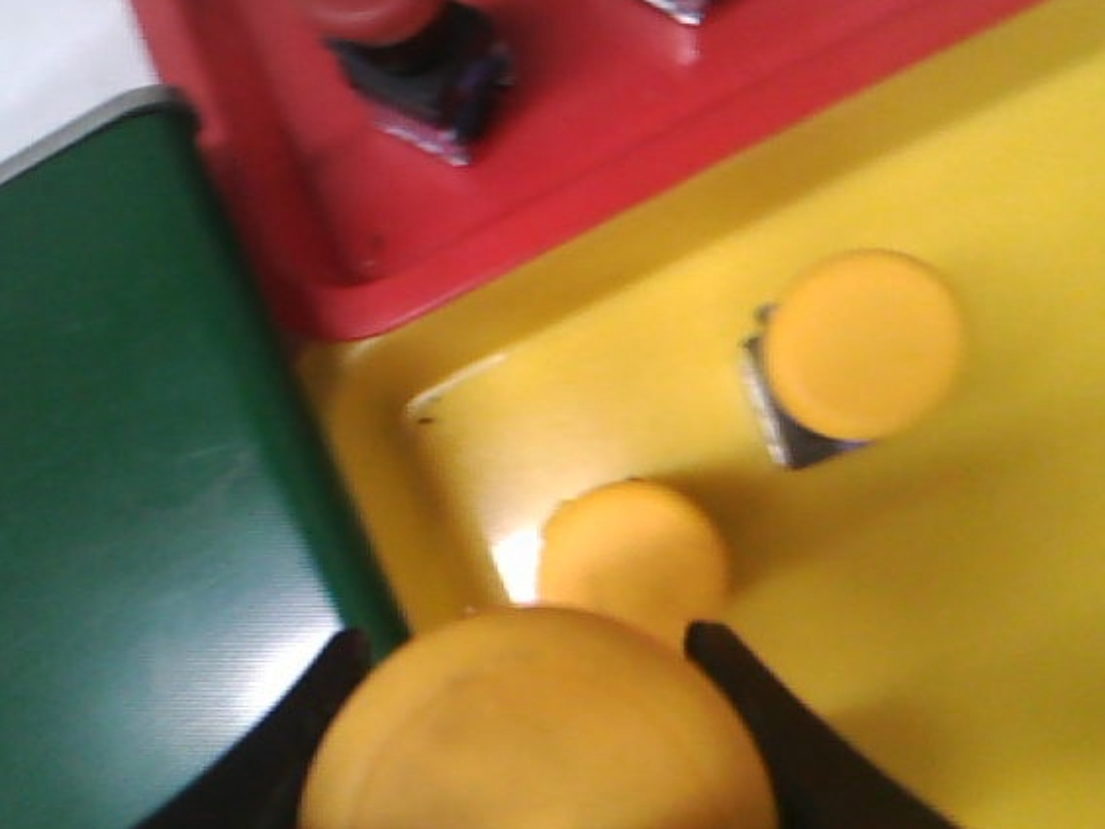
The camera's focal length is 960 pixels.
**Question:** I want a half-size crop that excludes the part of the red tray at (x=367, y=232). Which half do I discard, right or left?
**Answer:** left

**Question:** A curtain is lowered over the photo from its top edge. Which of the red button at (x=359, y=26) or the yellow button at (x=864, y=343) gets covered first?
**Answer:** the red button

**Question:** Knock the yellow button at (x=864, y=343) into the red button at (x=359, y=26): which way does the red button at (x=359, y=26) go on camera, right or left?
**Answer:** left

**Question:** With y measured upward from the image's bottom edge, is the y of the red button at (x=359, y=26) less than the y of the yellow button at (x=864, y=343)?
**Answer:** no

